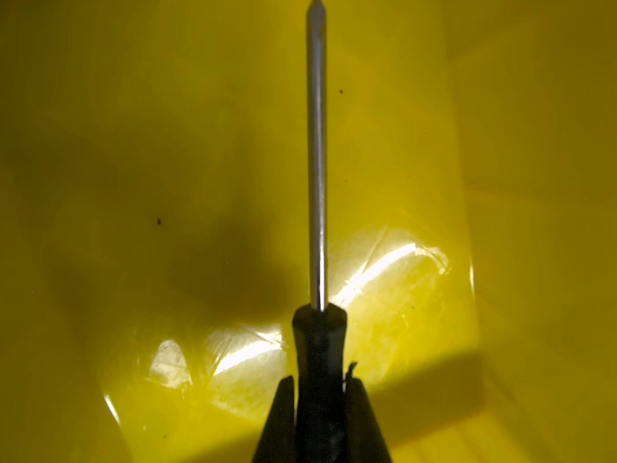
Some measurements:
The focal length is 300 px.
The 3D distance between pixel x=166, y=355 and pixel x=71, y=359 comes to 3.2 cm.
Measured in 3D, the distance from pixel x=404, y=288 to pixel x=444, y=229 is 2.9 cm.
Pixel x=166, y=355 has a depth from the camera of 12.6 cm.
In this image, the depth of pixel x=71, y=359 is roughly 11.8 cm.
